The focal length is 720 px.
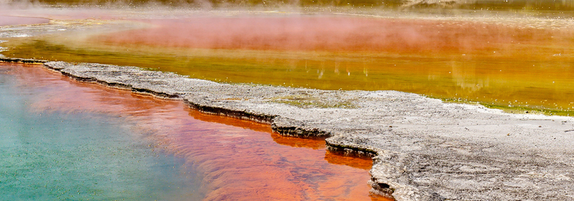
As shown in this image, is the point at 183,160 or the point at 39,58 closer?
the point at 183,160

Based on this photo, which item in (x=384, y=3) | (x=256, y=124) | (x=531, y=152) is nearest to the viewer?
(x=531, y=152)

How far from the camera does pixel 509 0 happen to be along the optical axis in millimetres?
36401

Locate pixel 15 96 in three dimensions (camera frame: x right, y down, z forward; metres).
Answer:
(-3.82, -0.05, 10.01)

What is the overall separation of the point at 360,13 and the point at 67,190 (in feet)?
67.4

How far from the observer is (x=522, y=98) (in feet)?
32.2

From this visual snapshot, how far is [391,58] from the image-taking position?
45.6ft

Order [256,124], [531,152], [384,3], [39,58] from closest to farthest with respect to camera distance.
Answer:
1. [531,152]
2. [256,124]
3. [39,58]
4. [384,3]

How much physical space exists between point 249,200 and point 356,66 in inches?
288

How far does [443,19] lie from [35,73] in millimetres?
14259

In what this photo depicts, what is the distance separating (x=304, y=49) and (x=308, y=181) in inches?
357

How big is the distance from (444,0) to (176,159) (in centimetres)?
3109

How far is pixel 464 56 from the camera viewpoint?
46.5ft

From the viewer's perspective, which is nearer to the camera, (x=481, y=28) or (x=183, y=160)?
(x=183, y=160)

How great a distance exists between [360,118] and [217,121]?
1717 mm

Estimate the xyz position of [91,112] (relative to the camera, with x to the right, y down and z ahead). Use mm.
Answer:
(-2472, 157, 9041)

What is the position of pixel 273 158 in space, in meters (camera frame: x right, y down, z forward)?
(-0.14, 0.56, 7.13)

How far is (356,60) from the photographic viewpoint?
13759 mm

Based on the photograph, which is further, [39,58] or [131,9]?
[131,9]

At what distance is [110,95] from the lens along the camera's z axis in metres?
10.2

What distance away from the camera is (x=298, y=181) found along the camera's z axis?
21.0ft

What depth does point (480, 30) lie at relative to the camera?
1936 cm

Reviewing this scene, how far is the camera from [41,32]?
18.6 metres
